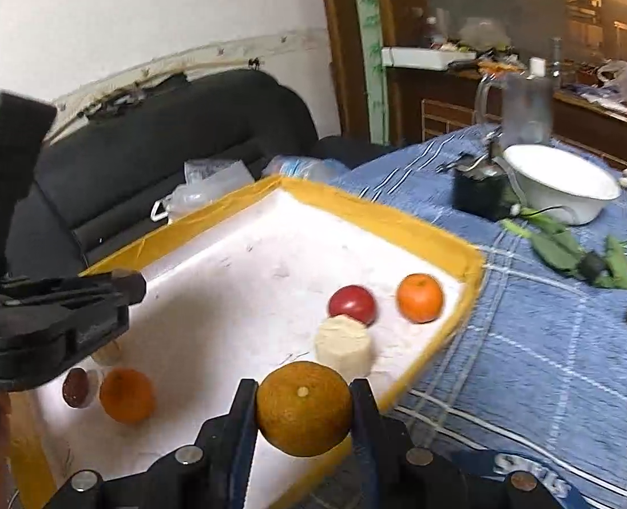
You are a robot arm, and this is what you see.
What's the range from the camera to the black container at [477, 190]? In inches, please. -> 12.5 inches
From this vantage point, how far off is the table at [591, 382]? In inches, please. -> 6.8 inches
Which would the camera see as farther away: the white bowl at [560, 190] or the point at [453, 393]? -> the white bowl at [560, 190]
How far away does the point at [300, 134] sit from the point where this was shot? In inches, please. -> 46.5 inches
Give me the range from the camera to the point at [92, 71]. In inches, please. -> 32.9 inches
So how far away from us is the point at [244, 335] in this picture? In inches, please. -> 9.3 inches
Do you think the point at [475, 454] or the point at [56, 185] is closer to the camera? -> the point at [475, 454]
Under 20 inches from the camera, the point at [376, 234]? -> yes
